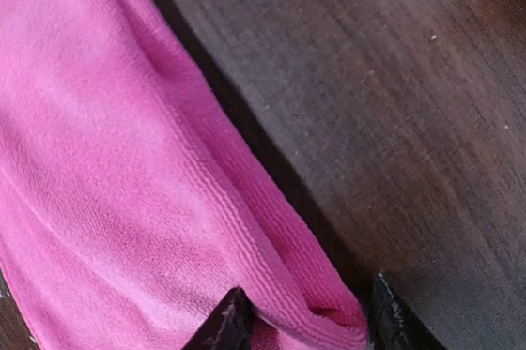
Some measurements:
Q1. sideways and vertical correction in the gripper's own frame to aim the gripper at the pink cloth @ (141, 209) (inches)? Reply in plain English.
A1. The in-plane displacement from the gripper axis to the pink cloth @ (141, 209) amounts to 2.1in to the left and 1.1in up.

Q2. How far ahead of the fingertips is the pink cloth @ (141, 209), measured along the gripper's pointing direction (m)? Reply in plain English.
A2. Only counting the approach direction, the pink cloth @ (141, 209) is forward of the fingertip plane by 0.011m.

